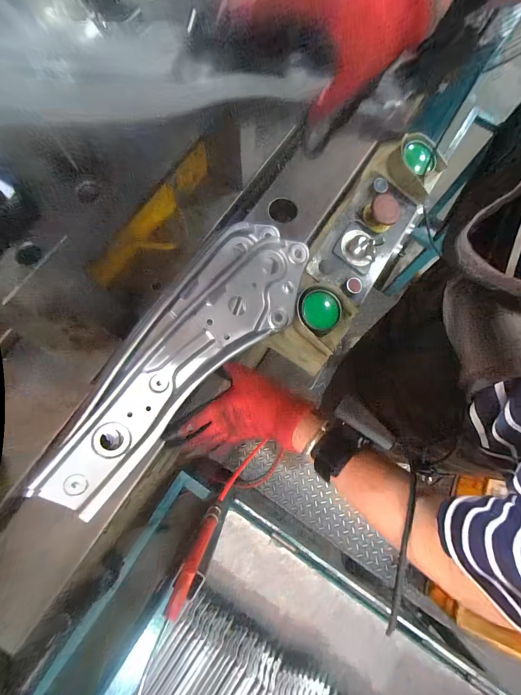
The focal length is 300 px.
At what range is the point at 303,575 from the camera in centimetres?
80.0

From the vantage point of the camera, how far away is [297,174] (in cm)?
52.2

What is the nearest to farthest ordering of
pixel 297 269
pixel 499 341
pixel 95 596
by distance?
pixel 499 341, pixel 297 269, pixel 95 596

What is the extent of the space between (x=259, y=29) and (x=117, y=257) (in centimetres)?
33.6

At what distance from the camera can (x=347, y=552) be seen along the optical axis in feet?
3.596

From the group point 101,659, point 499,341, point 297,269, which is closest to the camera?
point 499,341

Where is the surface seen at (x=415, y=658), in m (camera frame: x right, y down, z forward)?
(0.389, 0.781, 0.750)

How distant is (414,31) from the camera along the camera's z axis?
0.737ft

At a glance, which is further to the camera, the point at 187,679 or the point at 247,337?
the point at 187,679

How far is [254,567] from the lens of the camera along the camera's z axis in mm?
790

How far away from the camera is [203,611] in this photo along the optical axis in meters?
0.699

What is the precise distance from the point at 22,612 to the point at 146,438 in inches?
11.52

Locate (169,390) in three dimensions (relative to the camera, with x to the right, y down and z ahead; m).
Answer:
(-0.113, 0.054, 0.373)

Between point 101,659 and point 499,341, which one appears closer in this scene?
point 499,341

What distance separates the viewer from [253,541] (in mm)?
804

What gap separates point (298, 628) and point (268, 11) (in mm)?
1083

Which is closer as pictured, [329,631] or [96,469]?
[96,469]

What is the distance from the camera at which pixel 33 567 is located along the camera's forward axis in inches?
17.03

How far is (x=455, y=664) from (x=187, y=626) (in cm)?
68.1

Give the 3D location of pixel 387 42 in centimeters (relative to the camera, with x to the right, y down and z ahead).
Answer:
(9.2, -22.1, 21.9)

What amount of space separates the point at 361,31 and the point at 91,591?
2.470 feet

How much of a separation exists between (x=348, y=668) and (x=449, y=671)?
0.261m

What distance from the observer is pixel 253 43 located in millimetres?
217
